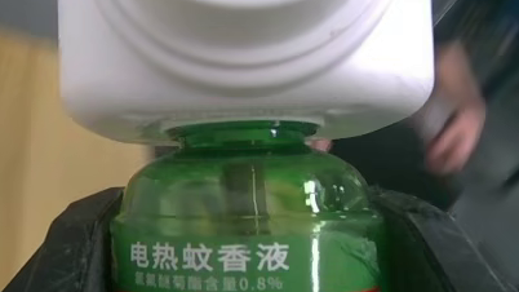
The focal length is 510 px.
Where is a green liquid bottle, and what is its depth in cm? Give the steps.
Location: (249, 235)
Edge pixels: (112, 273), (380, 269)
Span in the image = sqrt((380 - 112)^2 + (273 - 269)^2) = 268 px
Physical span ≈ 3.9 cm
Distance = focal length * physical span / span in the image = 510 * 3.9 / 268 = 7.4 cm
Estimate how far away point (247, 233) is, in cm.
6.9
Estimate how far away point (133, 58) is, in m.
0.069
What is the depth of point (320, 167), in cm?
7.7
